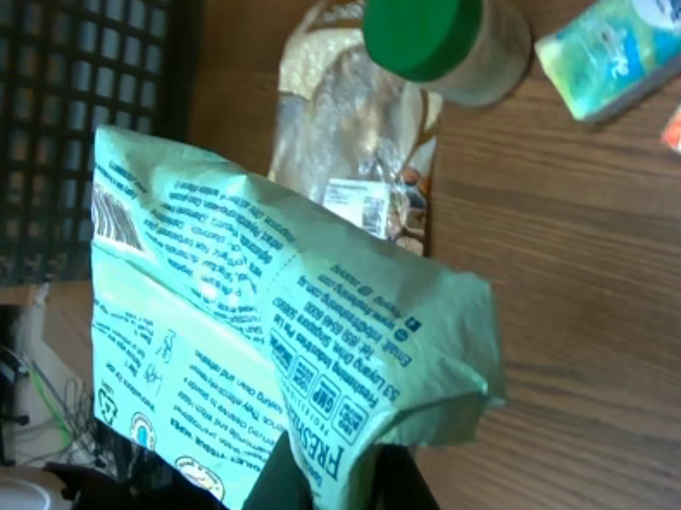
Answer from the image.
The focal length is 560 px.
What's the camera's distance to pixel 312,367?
8.0 centimeters.

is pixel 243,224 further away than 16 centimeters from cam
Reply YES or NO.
NO.

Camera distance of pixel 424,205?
37.3 centimeters.

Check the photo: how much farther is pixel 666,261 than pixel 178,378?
15.7 centimeters.

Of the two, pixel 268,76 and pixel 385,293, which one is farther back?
Pixel 268,76.

